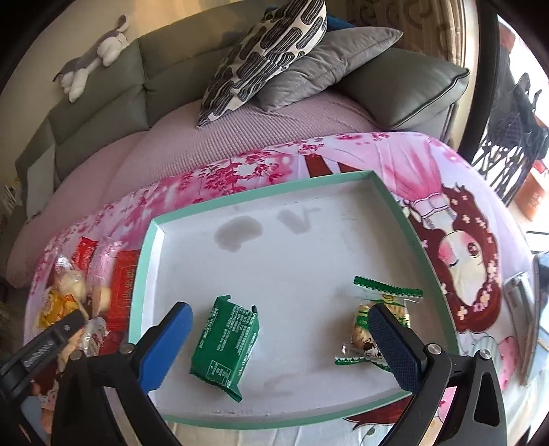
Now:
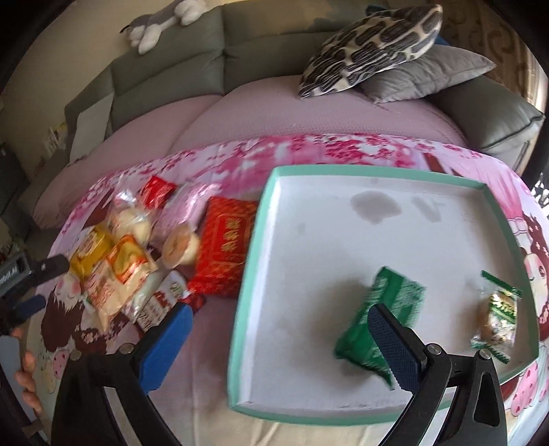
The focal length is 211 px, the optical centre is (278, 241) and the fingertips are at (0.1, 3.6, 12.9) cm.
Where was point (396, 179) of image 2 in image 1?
[257, 200]
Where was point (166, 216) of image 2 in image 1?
[90, 274]
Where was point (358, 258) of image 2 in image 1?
[215, 288]
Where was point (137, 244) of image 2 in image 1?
[74, 300]
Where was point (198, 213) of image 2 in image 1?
[110, 268]
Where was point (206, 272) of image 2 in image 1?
[114, 315]
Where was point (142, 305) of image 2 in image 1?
[88, 345]
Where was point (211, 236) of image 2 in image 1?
[117, 286]
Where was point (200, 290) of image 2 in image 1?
[114, 329]
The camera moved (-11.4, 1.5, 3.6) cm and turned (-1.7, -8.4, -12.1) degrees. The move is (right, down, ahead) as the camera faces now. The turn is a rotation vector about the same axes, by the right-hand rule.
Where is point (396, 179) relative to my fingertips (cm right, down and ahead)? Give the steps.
Same point in image 1: (257, 200)
Lens distortion: too large to triangulate
Depth by eye ≈ 21.0 cm
Right of the camera ≈ 13.7 cm
Down from the camera ≈ -7.3 cm
Offset = (right, down, depth) - fingertips = (13.7, -7.3, 21.0) - (0.1, 3.6, 12.9) = (13.6, -10.9, 8.1) cm
Is that point where the fingertips would close? no
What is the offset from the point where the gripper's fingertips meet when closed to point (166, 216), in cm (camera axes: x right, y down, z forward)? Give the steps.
Same point in image 1: (90, 274)
Lens distortion: too large to triangulate
Depth by eye ≈ 21.2 cm
Right of the camera ≈ -12.6 cm
Down from the camera ≈ -2.9 cm
Offset = (right, down, depth) - fingertips = (-12.6, -2.9, 21.2) - (0.1, 3.6, 12.9) = (-12.7, -6.5, 8.3) cm
Is that point where the fingertips would close? no
